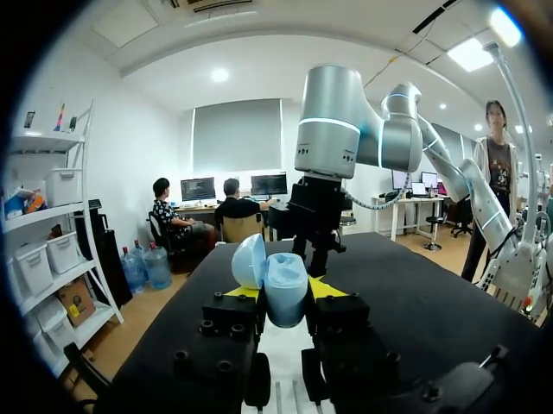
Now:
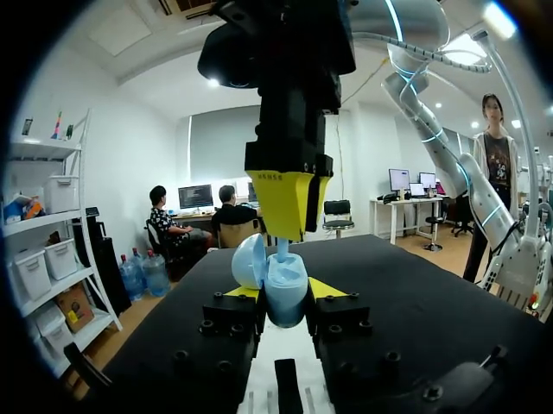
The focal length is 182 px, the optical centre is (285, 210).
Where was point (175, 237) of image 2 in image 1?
[178, 230]
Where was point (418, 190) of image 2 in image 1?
[420, 189]
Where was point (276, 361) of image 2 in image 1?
[298, 352]
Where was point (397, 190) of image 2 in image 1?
[399, 188]
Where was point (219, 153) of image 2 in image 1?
[222, 146]
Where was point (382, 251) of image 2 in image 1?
[385, 250]
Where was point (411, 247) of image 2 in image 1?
[411, 245]
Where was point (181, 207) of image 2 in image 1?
[184, 199]
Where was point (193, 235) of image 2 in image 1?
[196, 228]
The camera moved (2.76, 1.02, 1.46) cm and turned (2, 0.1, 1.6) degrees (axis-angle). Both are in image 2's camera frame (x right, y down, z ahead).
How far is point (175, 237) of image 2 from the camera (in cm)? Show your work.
Same point in image 1: (178, 230)
Lens distortion: too large to triangulate
Depth ≈ 179.4 cm
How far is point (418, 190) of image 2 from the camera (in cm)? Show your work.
Same point in image 1: (420, 189)
Lens distortion: too large to triangulate
Depth ≈ 256.2 cm
